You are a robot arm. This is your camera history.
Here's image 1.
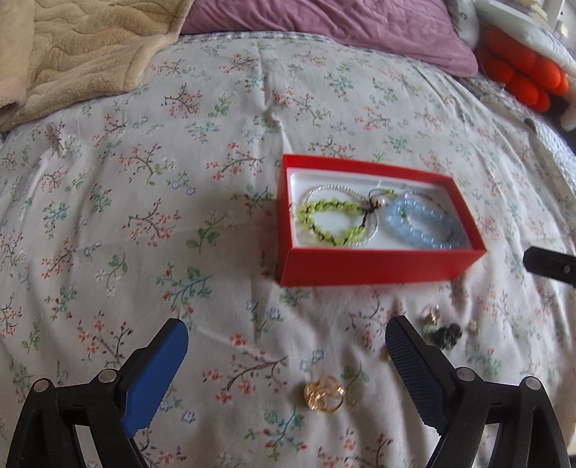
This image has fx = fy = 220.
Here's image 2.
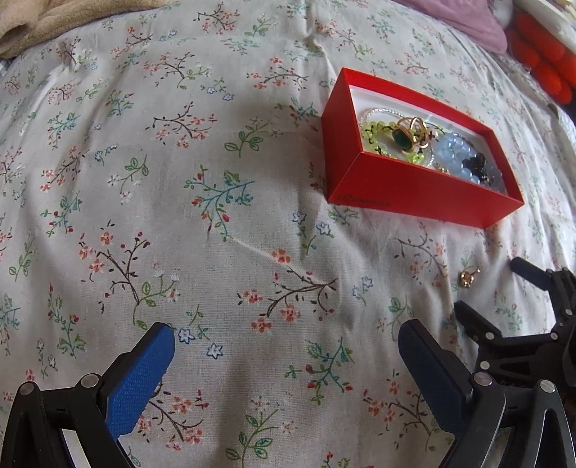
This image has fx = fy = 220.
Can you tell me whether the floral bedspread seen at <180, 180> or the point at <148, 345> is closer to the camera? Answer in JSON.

{"answer": "point at <148, 345>"}

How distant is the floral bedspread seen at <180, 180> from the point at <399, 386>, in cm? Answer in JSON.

{"answer_cm": 20.8}

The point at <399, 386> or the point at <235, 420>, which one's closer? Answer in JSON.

{"answer": "point at <235, 420>"}

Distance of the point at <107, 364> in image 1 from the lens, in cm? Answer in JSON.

{"answer_cm": 15.3}

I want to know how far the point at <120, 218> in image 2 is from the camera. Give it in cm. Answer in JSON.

{"answer_cm": 15.4}

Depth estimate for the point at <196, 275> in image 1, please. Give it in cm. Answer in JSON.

{"answer_cm": 19.9}

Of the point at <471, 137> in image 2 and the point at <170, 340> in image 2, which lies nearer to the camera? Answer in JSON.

{"answer": "point at <170, 340> in image 2"}

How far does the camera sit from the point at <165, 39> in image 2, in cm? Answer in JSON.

{"answer_cm": 22.7}

